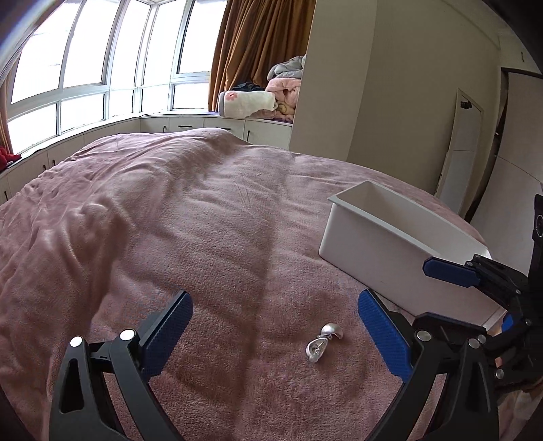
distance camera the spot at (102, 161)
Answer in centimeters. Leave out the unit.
47
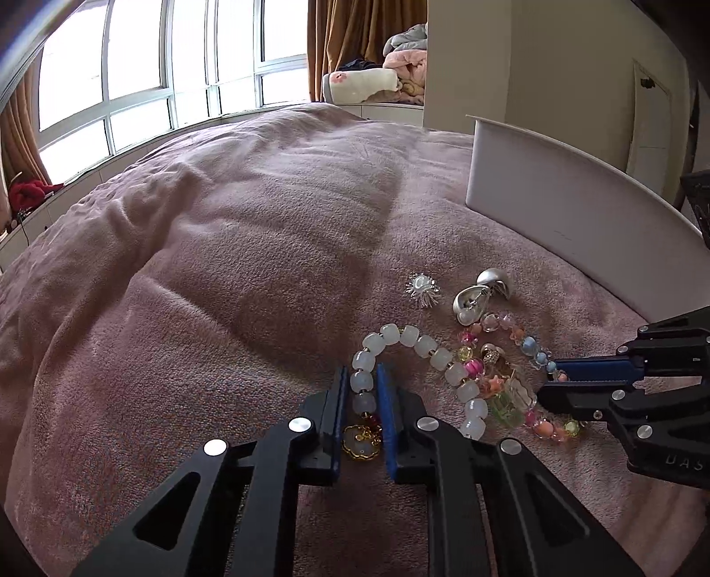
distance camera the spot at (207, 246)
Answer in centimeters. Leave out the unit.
16
